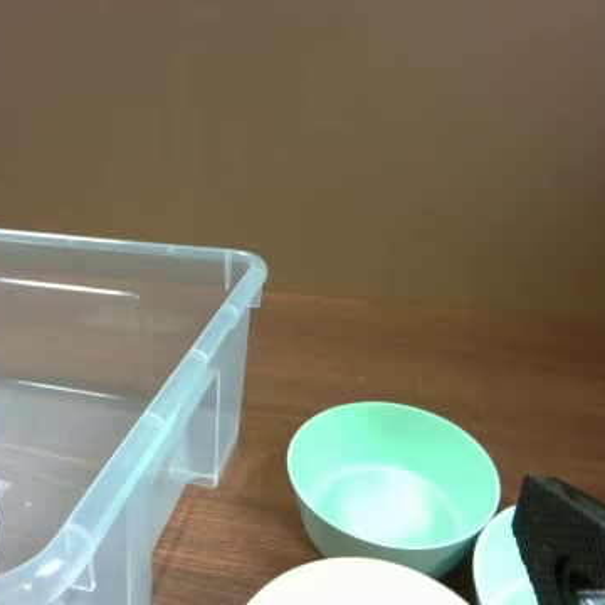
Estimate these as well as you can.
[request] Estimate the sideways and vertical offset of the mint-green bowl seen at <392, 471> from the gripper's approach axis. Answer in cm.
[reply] 8.1 cm right, 18.3 cm down
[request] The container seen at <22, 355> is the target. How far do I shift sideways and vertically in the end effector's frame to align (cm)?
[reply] 20.5 cm left, 15.6 cm down
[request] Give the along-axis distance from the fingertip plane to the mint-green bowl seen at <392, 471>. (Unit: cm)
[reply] 21.2 cm
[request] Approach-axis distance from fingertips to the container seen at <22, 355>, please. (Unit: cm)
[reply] 31.6 cm
